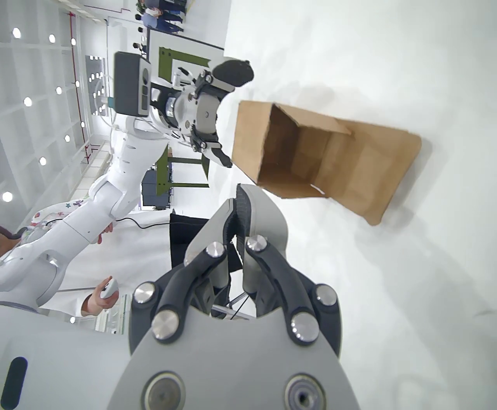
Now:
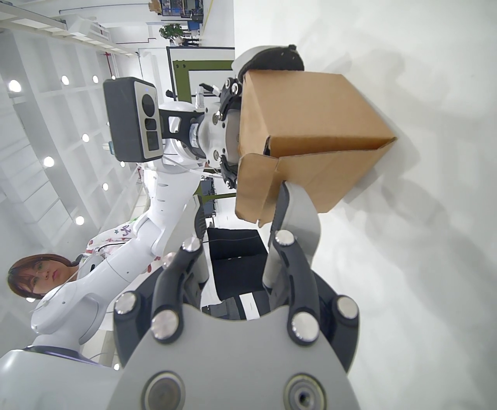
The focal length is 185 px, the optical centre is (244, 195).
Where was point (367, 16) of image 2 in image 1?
[314, 74]
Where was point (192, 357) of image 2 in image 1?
on the gripper
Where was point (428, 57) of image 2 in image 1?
[334, 105]
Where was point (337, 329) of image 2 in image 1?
on the gripper
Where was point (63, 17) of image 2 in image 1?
out of view
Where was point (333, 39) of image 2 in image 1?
[295, 80]
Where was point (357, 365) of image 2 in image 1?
hidden
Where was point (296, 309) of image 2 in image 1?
on the gripper
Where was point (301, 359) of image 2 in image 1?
on the gripper
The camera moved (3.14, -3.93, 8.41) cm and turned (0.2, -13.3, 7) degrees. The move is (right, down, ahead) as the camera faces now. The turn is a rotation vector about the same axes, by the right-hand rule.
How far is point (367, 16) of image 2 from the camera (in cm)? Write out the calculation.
In image 1: (314, 74)
Lens distortion: too large to triangulate
Depth by eye ≈ 11.1 cm
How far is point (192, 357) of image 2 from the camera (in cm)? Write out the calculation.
In image 1: it moves with the camera, so can't triangulate
Depth by eye ≈ 4.8 cm
